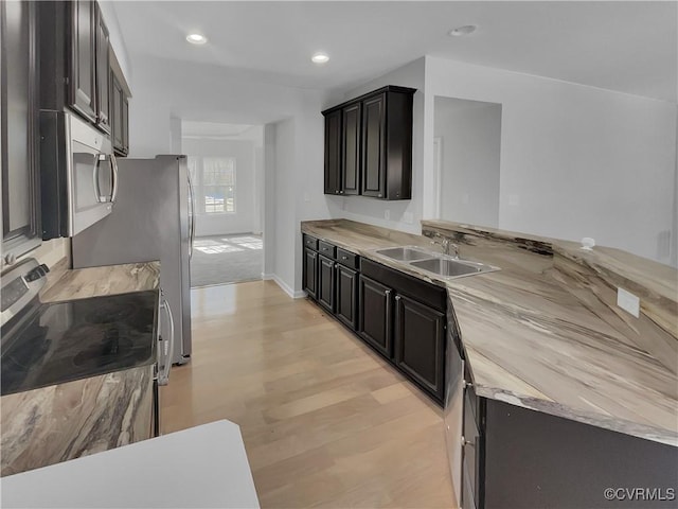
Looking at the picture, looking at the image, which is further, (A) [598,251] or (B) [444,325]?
(B) [444,325]

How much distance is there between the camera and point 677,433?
1.04 meters

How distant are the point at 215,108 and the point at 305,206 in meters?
1.55

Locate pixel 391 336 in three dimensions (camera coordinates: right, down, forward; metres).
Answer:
(0.42, 0.66, 3.26)

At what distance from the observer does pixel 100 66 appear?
171 cm

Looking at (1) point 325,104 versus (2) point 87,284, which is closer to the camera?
(2) point 87,284

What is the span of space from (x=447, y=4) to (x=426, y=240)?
1.86 metres

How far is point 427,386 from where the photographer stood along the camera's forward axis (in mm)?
2793

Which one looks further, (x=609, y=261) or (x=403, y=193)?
(x=403, y=193)

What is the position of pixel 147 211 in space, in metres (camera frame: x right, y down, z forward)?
(-1.50, -0.34, 3.18)

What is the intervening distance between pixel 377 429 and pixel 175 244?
2094 millimetres

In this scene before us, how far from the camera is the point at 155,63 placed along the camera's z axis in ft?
13.6

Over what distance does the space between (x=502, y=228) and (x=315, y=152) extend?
2.47 metres

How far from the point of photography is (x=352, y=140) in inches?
175

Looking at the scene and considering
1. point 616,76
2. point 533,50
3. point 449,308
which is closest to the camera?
point 449,308

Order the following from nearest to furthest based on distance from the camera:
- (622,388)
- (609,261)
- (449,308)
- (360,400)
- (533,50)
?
(622,388), (609,261), (449,308), (360,400), (533,50)

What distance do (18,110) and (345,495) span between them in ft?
6.43

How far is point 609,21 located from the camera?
2891mm

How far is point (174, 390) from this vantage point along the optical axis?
293 centimetres

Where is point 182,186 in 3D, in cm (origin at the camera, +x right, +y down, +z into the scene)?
(-125, -55, 325)

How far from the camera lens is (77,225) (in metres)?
1.11

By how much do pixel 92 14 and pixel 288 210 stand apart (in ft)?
12.8

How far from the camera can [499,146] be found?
420 cm
